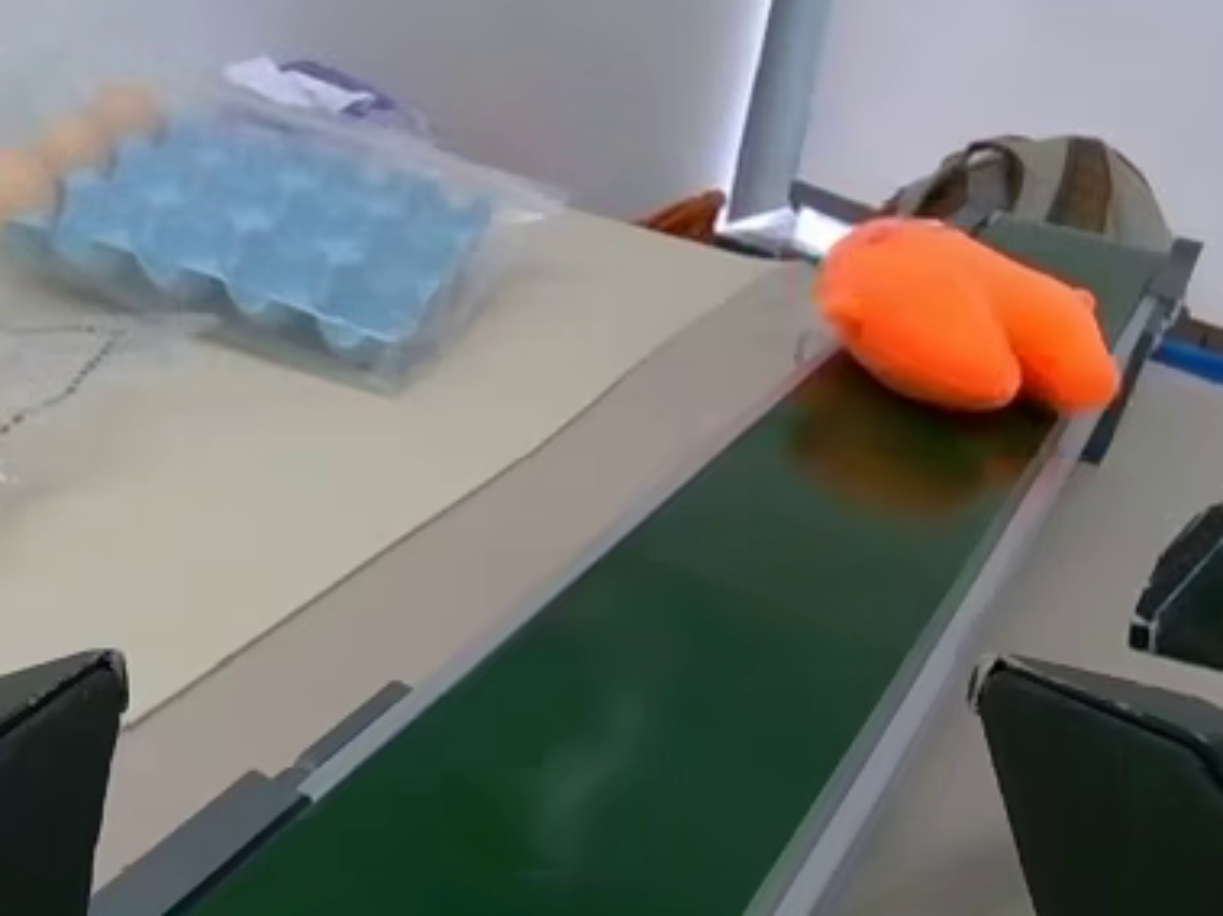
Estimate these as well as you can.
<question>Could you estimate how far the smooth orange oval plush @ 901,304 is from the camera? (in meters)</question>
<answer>0.422 m</answer>
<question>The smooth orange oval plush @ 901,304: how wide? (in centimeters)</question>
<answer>4.5 cm</answer>
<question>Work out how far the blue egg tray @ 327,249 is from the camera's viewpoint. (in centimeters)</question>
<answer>60.1 cm</answer>
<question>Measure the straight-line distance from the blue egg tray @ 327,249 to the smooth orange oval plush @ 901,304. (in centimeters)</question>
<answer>28.1 cm</answer>
